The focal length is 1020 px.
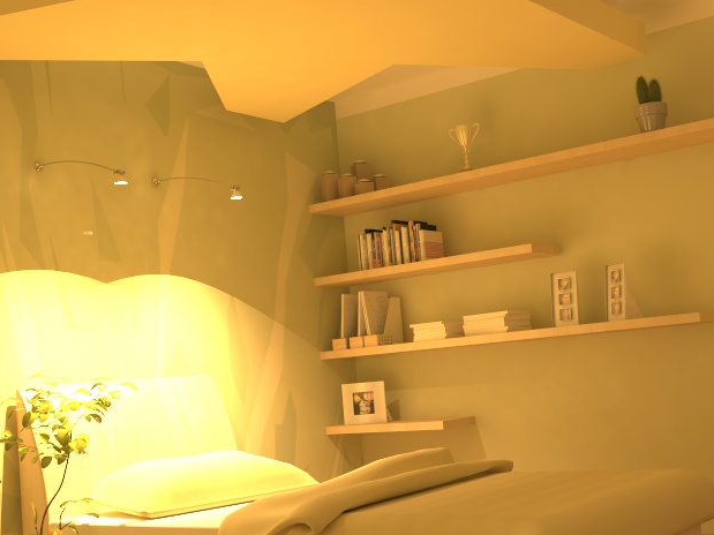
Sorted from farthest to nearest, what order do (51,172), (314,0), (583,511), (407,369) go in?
(407,369)
(51,172)
(314,0)
(583,511)

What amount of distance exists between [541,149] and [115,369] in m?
2.29

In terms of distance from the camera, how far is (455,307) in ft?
17.5

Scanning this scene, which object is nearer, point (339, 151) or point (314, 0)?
point (314, 0)

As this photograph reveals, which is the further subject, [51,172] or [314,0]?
[51,172]

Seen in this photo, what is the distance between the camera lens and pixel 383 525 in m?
2.85

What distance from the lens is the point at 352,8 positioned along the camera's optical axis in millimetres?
3730

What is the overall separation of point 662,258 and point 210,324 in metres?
2.14

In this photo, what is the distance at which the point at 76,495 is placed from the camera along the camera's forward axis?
3955mm

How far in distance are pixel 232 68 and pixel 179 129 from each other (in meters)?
0.69

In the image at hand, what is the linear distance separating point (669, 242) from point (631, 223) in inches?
8.2

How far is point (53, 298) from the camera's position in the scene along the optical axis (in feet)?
13.9

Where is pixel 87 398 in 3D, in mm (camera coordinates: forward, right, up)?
(4182, -1093, -531)

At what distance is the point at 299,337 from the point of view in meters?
5.39

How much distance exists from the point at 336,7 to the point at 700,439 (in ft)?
8.14

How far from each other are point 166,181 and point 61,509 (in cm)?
161

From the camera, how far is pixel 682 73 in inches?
182

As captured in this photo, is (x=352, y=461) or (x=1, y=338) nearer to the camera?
(x=1, y=338)

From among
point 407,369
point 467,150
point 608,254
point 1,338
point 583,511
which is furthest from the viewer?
point 407,369

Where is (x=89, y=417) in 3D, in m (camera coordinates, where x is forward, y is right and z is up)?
(3.71, -0.96, -0.54)

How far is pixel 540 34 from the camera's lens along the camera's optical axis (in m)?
4.17

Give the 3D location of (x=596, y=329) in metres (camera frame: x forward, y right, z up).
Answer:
(4.52, 1.07, -0.27)

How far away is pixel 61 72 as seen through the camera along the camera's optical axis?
441cm
